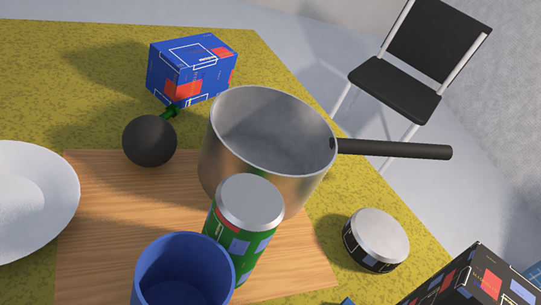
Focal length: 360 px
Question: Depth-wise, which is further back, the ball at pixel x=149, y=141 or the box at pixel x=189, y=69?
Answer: The box

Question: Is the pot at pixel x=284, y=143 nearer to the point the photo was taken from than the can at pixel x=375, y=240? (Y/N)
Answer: N

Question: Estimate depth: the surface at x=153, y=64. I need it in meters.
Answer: 0.543m

